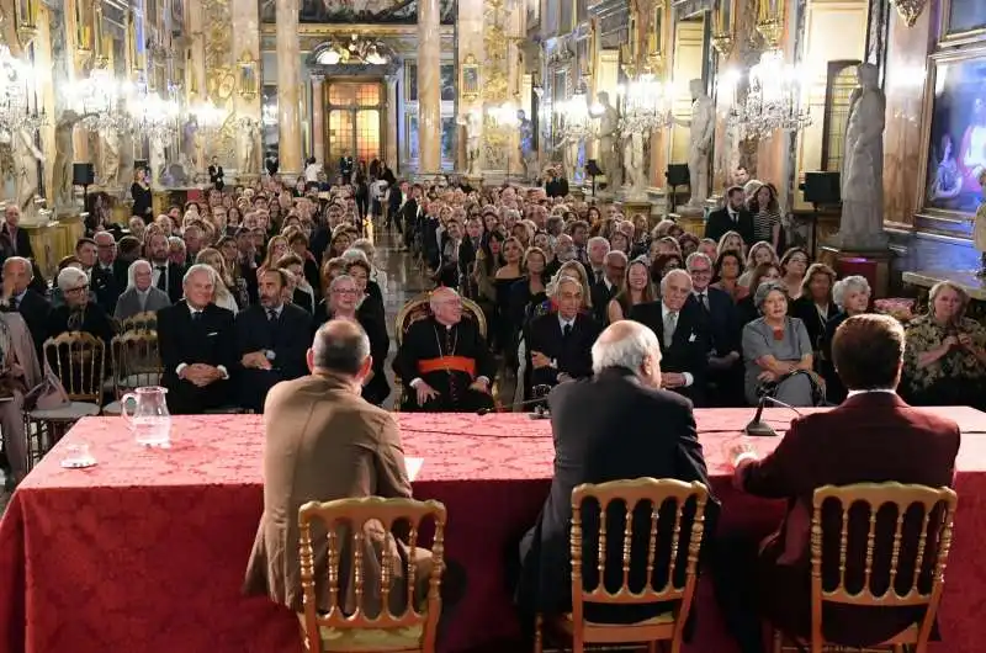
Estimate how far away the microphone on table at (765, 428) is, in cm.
433.2
